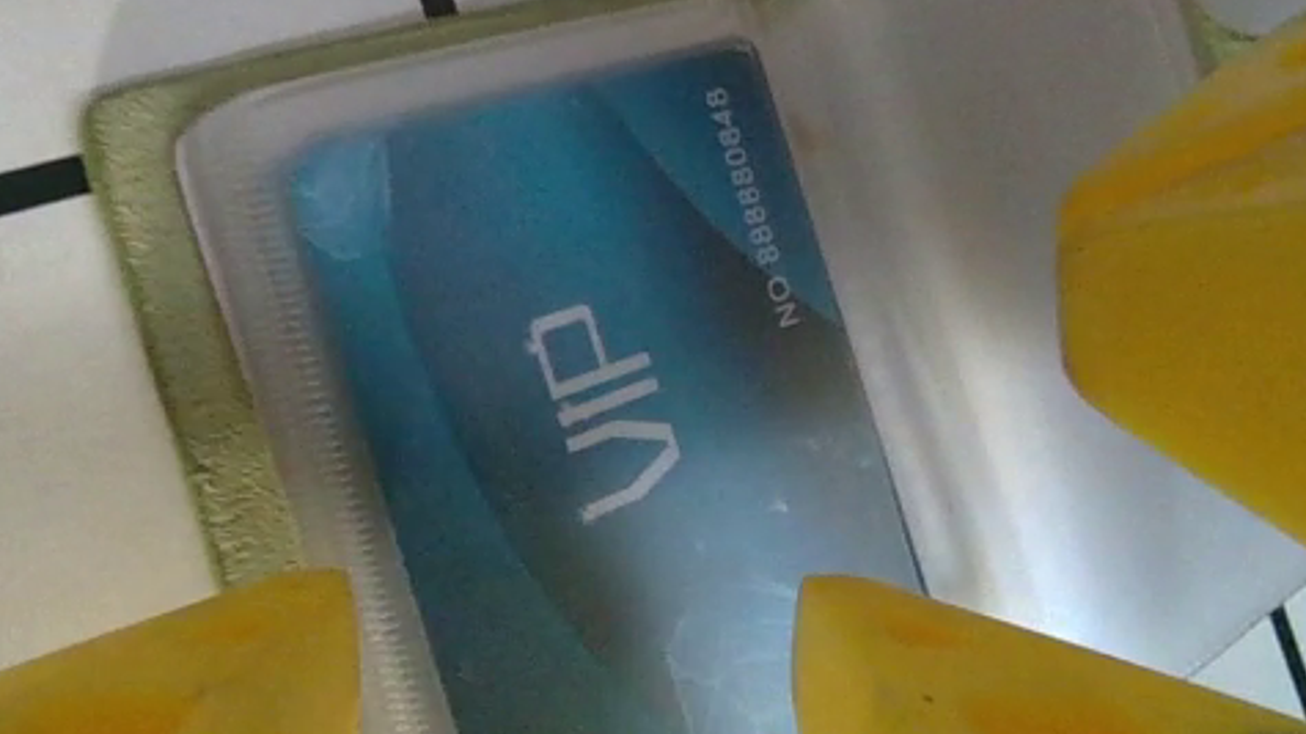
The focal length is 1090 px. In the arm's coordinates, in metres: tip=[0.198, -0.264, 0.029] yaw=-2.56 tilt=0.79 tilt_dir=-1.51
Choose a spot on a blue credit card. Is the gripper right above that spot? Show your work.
Blue credit card: at (589, 446)
Spot straight below the gripper: (529, 614)
Gap right in the picture ≈ 0.006 m
Gap up in the picture ≈ 0.015 m
Picture right, in the arm's axes = (cos(yaw), sin(yaw)) = (cos(-2.56), sin(-2.56)) = (-0.836, -0.549)
Picture up, in the arm's axes = (-sin(yaw), cos(yaw)) = (0.549, -0.836)
Move = gap right × picture right + gap up × picture up = 0.006 × (-0.836, -0.549) + 0.015 × (0.549, -0.836) = (0.003, -0.016) m
New position = tip + move = (0.198, -0.264) + (0.003, -0.016) = (0.201, -0.280) m
Length of the move = √(0.003² + (-0.016)²) = 0.016 m
Lined up (within 0.02 m)? 0.016 < 0.02, so yes
